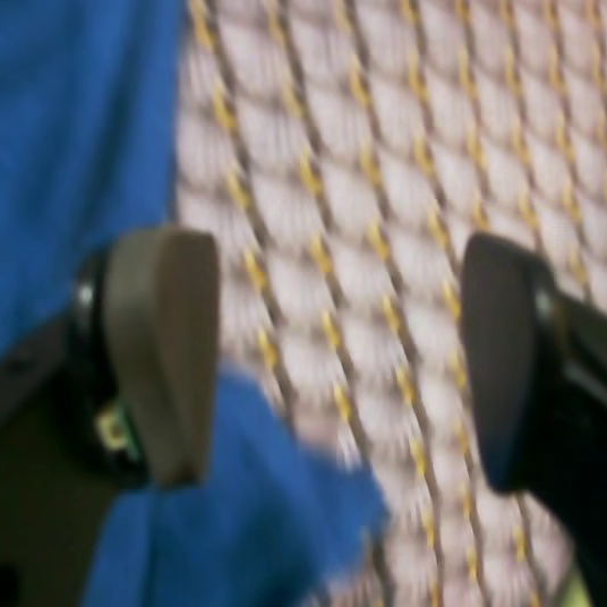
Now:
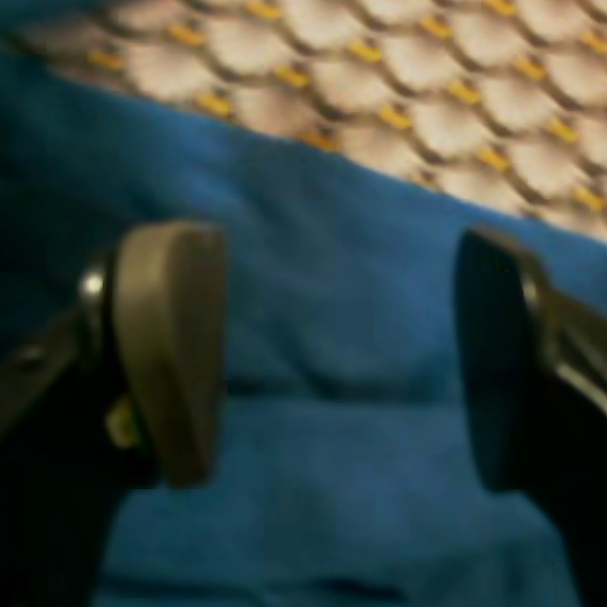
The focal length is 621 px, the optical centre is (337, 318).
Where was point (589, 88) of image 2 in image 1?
[212, 177]
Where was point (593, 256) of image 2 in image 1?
hidden
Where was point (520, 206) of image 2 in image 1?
hidden
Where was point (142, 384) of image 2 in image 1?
on the gripper
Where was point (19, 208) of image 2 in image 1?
out of view
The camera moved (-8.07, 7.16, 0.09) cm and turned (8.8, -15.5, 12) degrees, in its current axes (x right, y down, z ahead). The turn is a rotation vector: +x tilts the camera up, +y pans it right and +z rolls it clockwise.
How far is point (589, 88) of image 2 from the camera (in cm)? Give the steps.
Same point in image 1: (212, 177)
Lens distortion: small
Without the rotation = (212, 177) rotated by (-8.8, 15.5, -12) degrees = (366, 287)
Parallax in x = 366 − 589 = -223 px
Pixels from centre = 366 − 337 = 29 px
Depth = (focal length × move right − pixels from centre × move ahead) / parallax = (621 × (-8.07) − 29 × 0.09) / (-223) = (-5011.47 − 2.61) / (-223) = -5014.08 / (-223) = 22.5 cm
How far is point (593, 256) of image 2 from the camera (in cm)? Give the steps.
Same point in image 1: hidden, so can't triangulate
Estimated depth ≈ 19.7 cm
